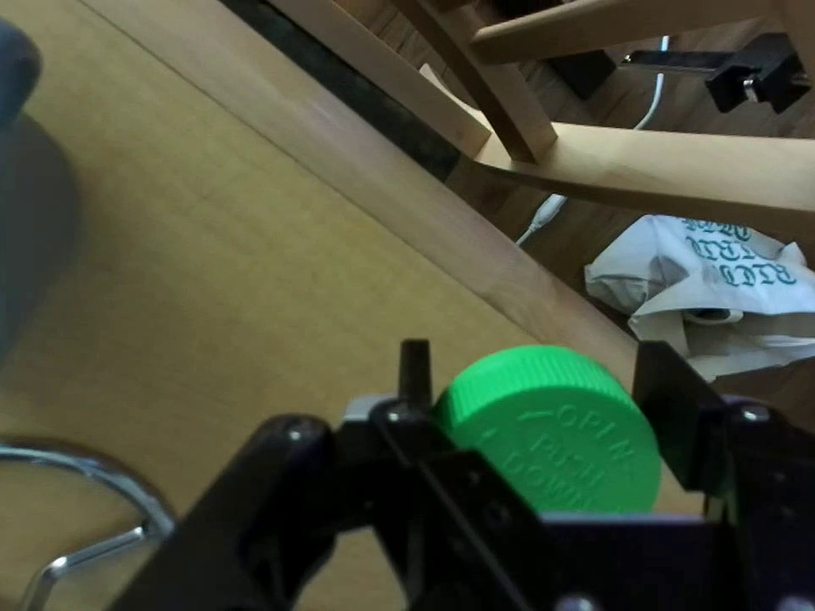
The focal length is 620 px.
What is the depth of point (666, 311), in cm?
110.1
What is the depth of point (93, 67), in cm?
20.6
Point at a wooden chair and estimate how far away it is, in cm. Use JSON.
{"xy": [677, 161], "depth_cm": 34.4}
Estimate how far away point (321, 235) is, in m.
0.245
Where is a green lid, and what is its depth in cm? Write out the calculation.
Pixel: (554, 442)
Endpoints: (476, 362), (652, 506)
Span in the image = sqrt((652 - 476)^2 + (506 - 362)^2) = 227 px
Real span: about 5.8 cm
Distance = focal length * real span / span in the image = 620 * 5.8 / 227 = 15.8 cm
